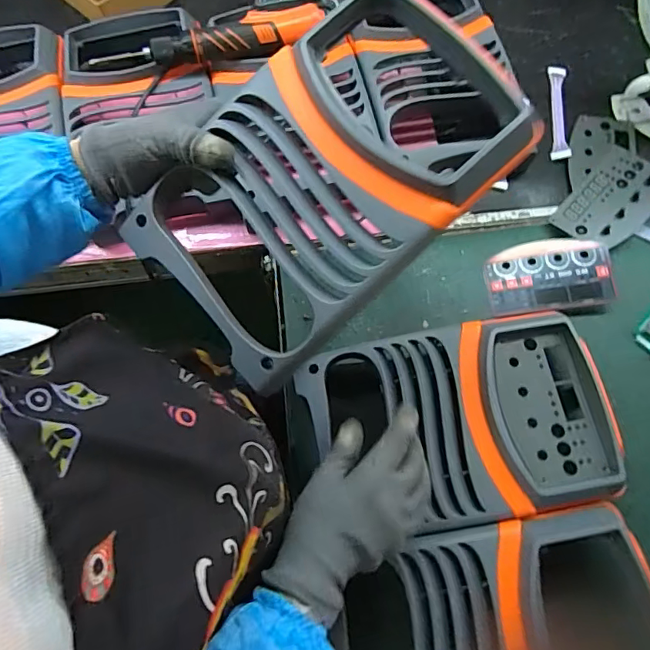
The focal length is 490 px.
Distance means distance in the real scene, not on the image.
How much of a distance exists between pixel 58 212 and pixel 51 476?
0.856 feet

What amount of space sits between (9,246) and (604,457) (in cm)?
57.8

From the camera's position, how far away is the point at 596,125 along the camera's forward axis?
27.21 inches

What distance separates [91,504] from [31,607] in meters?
0.045

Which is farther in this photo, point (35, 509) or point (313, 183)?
point (313, 183)

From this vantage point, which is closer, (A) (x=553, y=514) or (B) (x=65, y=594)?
(B) (x=65, y=594)

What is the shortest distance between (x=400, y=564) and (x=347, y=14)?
1.610 ft

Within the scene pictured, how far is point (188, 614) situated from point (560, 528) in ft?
1.179

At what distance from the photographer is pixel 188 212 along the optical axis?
0.658 metres

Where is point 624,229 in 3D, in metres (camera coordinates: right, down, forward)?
(0.379, -0.122, 0.620)

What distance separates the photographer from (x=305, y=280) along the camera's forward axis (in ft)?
1.286

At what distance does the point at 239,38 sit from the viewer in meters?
0.616

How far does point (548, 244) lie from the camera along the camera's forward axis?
0.630 metres

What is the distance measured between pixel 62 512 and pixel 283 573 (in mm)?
201

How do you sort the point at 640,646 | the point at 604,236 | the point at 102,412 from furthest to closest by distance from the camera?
the point at 604,236, the point at 640,646, the point at 102,412

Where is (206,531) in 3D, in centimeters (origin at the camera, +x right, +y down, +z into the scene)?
(-6.7, 11.4, 28.5)

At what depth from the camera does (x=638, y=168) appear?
64.1 centimetres

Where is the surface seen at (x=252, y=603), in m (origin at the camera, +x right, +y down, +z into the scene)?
(-0.051, 0.196, 0.365)

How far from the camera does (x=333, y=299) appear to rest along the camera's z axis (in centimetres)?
38.2

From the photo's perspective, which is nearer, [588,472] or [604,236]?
[588,472]

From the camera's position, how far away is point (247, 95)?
0.389 meters

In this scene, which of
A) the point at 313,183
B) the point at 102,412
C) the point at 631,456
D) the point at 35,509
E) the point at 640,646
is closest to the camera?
the point at 35,509

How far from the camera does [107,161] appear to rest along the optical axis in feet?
1.309
